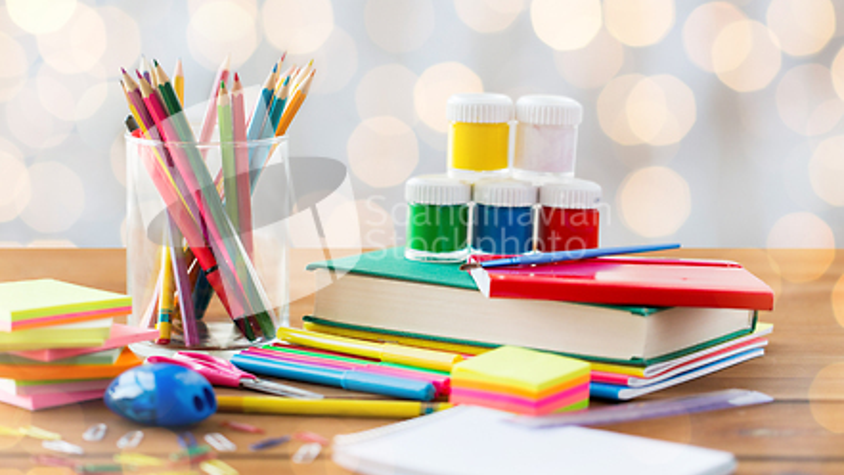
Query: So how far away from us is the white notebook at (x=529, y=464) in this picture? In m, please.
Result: 0.557 m
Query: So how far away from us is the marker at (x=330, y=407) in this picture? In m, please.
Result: 0.631 m
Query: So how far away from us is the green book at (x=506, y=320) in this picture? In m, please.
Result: 0.695 m
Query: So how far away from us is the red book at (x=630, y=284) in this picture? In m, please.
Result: 0.665 m
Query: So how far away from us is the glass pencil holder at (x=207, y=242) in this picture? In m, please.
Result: 0.714 m
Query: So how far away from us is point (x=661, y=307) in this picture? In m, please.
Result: 0.665 m
